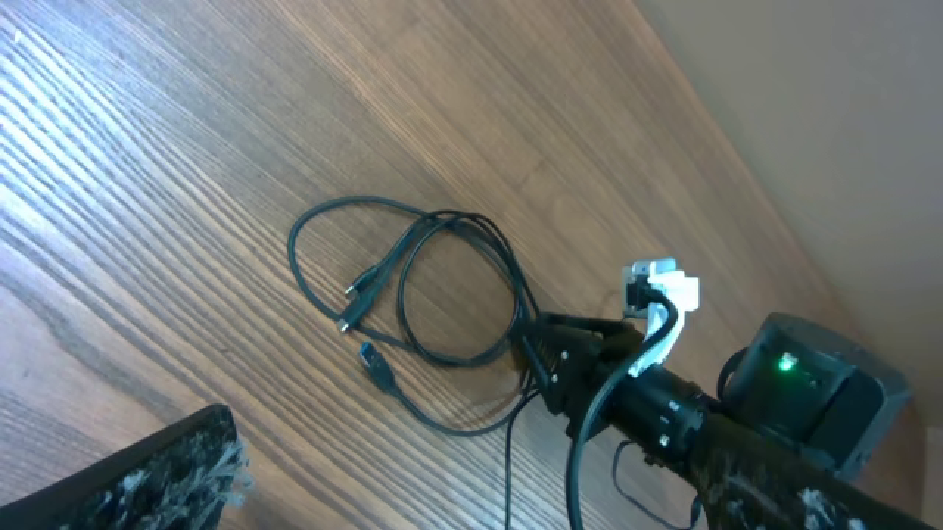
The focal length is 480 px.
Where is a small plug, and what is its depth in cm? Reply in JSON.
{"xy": [374, 362], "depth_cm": 33.9}
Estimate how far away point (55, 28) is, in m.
0.269
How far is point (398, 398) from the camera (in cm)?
34.6
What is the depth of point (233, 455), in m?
0.095
